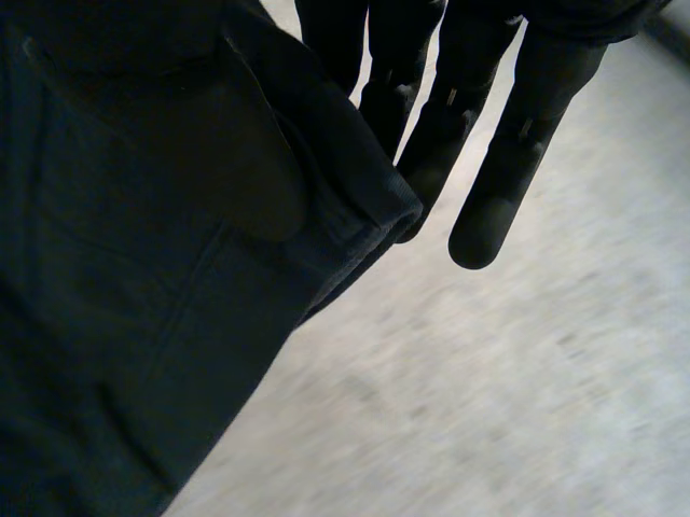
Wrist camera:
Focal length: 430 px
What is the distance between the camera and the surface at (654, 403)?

It's about 61.1 centimeters away.

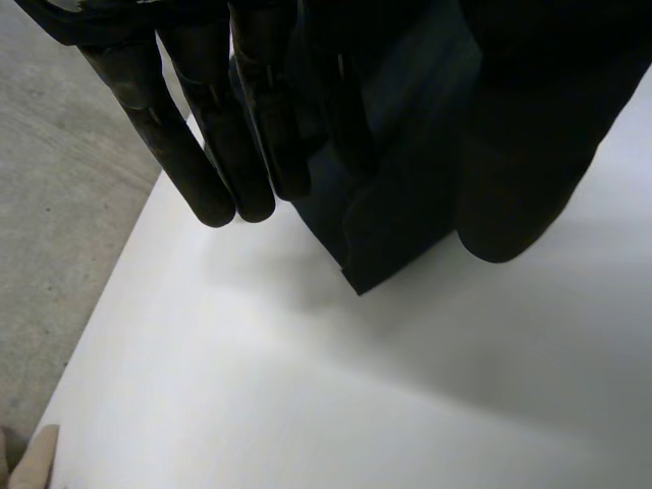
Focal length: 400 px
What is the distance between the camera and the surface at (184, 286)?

It's about 31.3 centimeters away.

